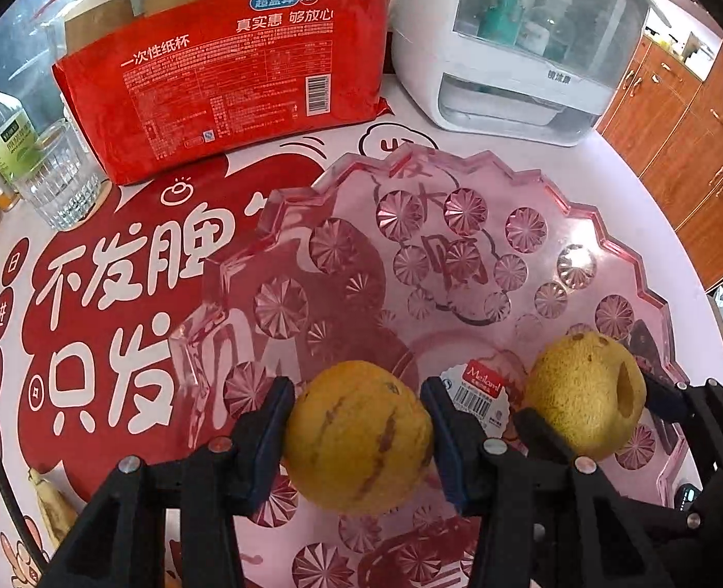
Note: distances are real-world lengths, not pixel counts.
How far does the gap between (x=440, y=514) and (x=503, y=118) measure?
37.3 cm

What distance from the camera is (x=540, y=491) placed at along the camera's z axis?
60 millimetres

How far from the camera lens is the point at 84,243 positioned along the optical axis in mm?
206

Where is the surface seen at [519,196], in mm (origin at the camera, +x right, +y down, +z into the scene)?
(101, -63, 179)

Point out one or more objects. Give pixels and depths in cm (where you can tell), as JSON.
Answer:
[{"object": "pink cut-glass fruit bowl", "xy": [406, 172]}, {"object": "glass tumbler", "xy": [62, 182]}, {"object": "white appliance", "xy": [509, 59], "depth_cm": 20.1}, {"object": "bottle", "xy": [3, 126]}]

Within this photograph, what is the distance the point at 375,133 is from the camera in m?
0.286

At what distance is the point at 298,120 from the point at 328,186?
5.96 inches

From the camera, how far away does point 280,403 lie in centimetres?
9.5

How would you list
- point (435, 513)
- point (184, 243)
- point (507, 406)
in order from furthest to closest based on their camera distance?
1. point (184, 243)
2. point (507, 406)
3. point (435, 513)

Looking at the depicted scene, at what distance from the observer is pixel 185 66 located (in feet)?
0.536

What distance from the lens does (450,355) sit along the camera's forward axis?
0.607ft

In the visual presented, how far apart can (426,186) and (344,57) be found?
0.151 metres

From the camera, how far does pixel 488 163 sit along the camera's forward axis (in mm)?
175

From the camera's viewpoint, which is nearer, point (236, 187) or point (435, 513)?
point (435, 513)

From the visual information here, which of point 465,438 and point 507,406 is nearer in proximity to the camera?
point 465,438

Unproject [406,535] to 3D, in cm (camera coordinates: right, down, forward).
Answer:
(2.6, 13.1, 13.6)

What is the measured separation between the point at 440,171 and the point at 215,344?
0.151m

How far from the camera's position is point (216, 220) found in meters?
0.223
